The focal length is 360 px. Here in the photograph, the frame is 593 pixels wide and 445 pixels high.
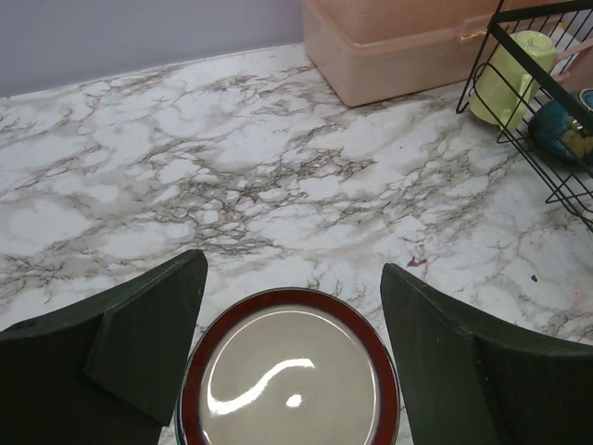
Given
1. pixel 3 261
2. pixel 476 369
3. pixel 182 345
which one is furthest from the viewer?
pixel 3 261

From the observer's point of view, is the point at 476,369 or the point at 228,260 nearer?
the point at 476,369

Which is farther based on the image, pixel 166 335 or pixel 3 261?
pixel 3 261

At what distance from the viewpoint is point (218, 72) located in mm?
649

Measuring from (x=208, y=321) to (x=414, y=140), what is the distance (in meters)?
0.407

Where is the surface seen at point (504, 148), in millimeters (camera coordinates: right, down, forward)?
(323, -123, 566)

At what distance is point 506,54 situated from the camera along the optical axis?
0.494 metres

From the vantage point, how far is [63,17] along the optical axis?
0.553m

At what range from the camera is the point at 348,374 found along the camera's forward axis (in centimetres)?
35.4

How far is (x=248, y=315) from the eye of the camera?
0.383 meters

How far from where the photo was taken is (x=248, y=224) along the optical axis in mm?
476

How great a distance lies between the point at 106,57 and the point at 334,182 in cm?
45.9

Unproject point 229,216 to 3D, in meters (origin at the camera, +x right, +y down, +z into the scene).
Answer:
(-0.092, -0.014, 0.482)

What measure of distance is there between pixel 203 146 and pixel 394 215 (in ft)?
0.982

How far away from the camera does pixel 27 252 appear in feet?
1.461

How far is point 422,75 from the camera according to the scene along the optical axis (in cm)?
59.0

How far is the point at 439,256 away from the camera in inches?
18.07

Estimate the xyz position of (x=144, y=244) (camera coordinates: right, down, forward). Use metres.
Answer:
(-0.195, 0.022, 0.456)

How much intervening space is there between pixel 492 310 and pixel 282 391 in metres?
0.262

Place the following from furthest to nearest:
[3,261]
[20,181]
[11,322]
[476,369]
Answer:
[20,181] > [3,261] > [11,322] > [476,369]

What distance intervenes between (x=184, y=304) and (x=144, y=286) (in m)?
0.027

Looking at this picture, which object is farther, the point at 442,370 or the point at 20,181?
the point at 20,181

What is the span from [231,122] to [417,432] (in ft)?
1.779
